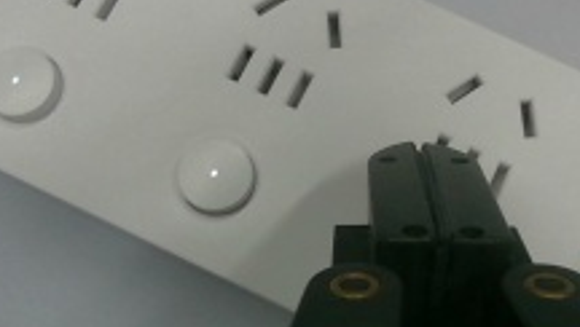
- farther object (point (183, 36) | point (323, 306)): Point (183, 36).
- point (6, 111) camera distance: 0.12 m.
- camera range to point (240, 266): 0.11 m.
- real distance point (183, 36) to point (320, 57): 0.03 m.
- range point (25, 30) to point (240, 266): 0.06 m.
